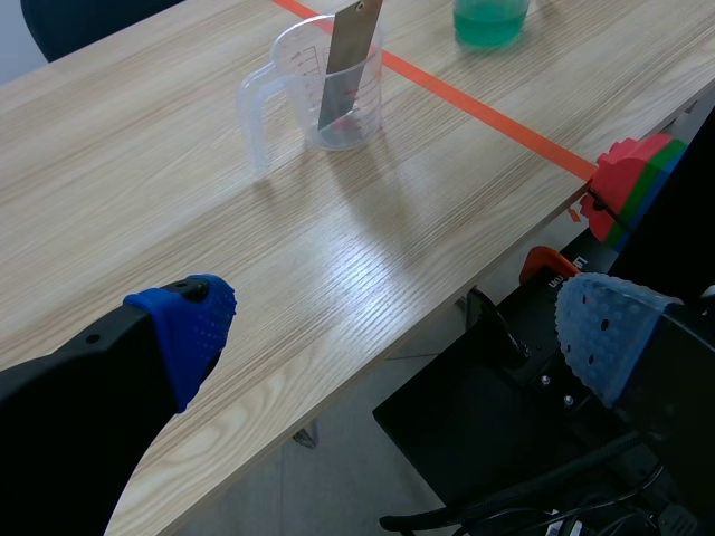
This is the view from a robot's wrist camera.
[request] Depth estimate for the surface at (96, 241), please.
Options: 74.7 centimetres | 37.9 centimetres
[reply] 37.9 centimetres
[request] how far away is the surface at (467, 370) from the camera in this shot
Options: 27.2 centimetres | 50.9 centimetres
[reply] 50.9 centimetres
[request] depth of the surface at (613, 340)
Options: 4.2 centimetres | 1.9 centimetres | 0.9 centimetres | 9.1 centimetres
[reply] 9.1 centimetres
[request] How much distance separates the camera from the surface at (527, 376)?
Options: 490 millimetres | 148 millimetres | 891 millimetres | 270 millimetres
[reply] 490 millimetres
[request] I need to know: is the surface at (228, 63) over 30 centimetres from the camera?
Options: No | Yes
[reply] Yes
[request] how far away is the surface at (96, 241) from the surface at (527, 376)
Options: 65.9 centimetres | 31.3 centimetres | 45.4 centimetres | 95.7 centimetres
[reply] 45.4 centimetres
